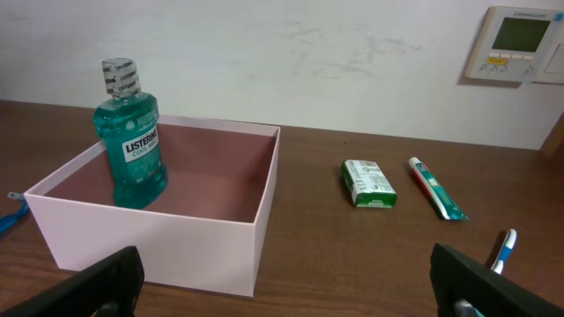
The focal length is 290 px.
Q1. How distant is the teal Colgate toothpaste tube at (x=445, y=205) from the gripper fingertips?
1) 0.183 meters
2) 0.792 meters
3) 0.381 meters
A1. 3

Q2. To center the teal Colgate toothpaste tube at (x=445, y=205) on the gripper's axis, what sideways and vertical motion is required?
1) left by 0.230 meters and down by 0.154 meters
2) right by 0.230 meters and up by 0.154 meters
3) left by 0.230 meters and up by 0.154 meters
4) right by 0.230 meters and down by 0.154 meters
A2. 4

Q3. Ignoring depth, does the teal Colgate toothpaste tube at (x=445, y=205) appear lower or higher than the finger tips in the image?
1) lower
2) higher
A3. 2

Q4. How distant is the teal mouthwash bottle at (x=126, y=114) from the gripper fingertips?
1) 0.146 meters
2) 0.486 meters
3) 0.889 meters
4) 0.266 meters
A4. 4

